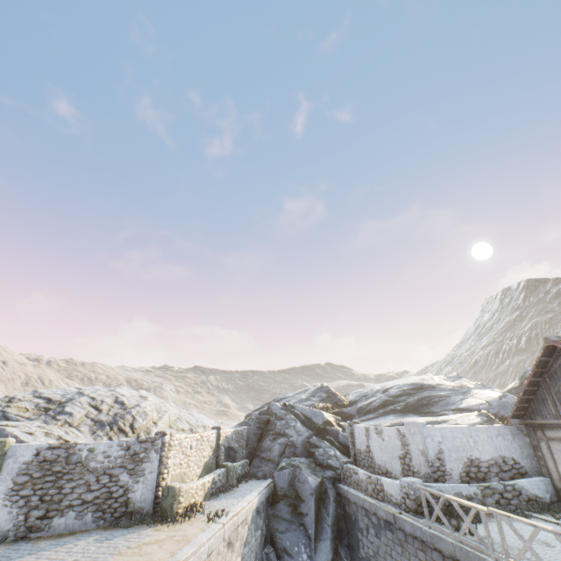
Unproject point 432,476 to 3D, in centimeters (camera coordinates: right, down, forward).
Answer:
(628, 809, 1159)

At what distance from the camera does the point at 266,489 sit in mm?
15820

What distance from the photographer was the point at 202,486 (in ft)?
45.9

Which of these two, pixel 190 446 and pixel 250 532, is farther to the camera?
pixel 190 446

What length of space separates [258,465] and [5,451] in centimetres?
1413

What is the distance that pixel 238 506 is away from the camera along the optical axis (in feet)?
40.7

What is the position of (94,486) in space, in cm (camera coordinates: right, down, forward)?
(-752, 833, 1132)

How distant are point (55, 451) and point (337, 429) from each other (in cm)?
1597

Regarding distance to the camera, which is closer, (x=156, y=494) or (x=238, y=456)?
(x=156, y=494)

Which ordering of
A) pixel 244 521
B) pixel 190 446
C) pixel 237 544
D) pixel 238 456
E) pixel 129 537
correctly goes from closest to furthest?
pixel 129 537 → pixel 237 544 → pixel 244 521 → pixel 190 446 → pixel 238 456

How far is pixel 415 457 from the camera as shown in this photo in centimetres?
1204

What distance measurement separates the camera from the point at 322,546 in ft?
45.9

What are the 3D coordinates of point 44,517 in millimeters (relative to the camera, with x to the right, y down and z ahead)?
(-8797, 8830, 10445)

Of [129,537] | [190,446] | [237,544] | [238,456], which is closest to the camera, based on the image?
[129,537]

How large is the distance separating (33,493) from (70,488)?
116 centimetres

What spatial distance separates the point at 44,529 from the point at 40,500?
0.96 metres

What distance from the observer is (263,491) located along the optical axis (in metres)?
15.4

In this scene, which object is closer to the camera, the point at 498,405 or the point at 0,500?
the point at 0,500

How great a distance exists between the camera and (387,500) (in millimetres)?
12234

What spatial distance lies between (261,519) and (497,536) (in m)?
10.6

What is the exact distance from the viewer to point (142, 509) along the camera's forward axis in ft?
38.0

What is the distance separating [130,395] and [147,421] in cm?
443

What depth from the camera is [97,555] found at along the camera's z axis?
28.2ft
